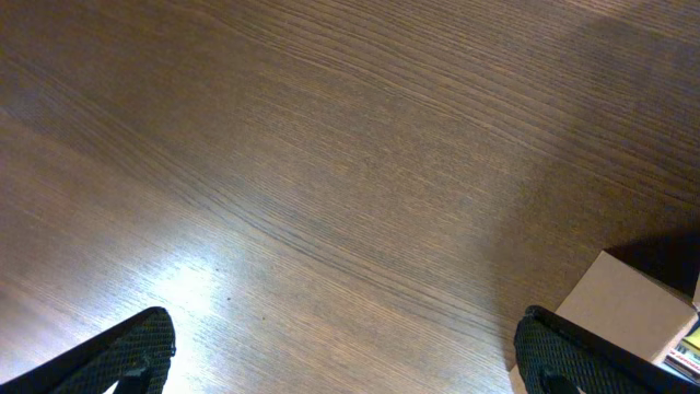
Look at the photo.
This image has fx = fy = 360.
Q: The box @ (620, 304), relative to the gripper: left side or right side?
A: right
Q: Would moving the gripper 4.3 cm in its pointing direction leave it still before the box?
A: yes
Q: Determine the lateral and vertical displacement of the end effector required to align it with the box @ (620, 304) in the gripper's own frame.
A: right by 17.6 cm, down by 9.1 cm
